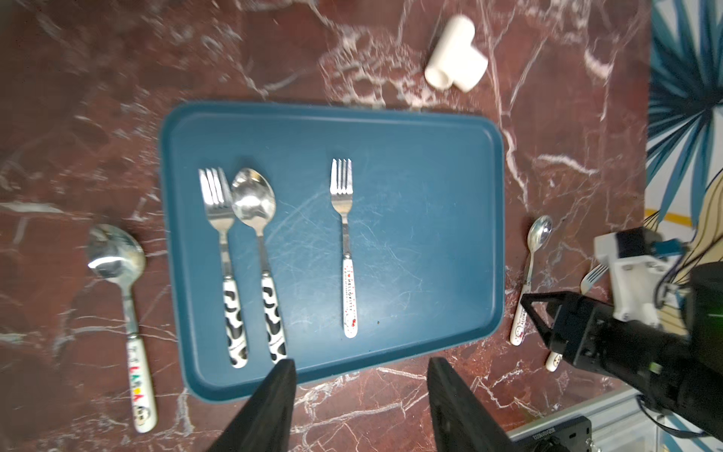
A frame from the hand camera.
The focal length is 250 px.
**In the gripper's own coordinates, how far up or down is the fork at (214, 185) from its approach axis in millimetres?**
up: 11

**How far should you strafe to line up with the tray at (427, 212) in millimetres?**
right: 83

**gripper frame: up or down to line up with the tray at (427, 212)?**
down

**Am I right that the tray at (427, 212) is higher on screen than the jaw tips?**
yes

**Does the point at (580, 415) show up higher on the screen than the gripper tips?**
no

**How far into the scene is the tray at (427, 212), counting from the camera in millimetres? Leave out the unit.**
311

